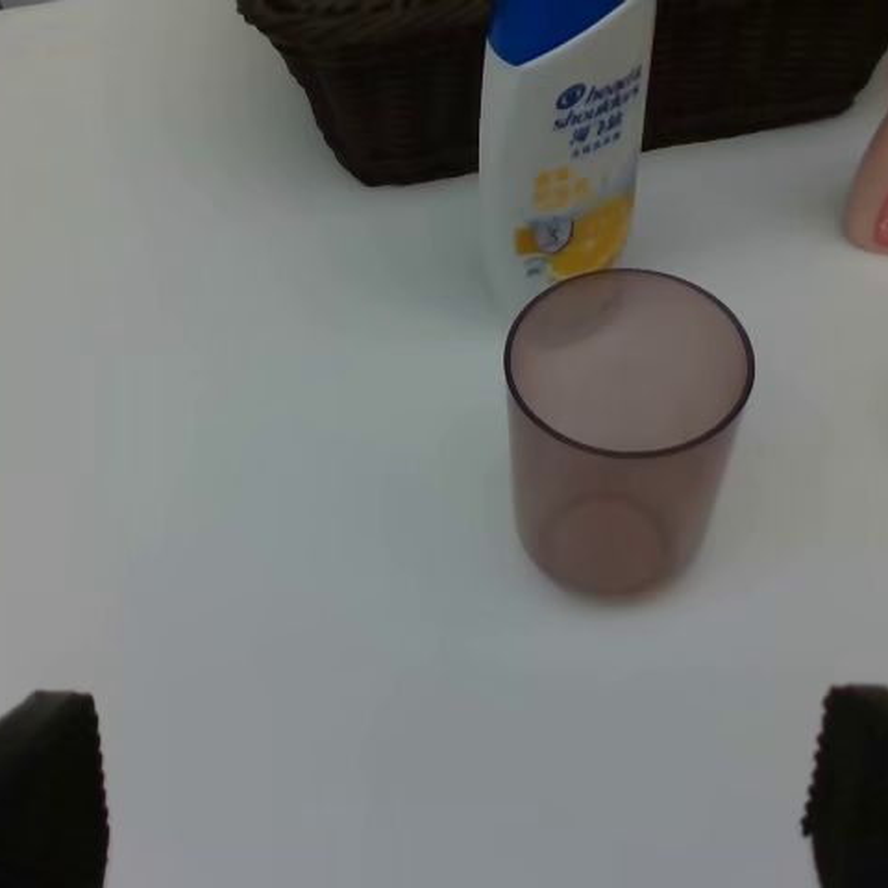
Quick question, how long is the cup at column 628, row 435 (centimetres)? 11.2 cm
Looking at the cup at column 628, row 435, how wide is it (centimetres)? 6.5 cm
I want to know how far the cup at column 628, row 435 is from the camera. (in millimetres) 368 mm
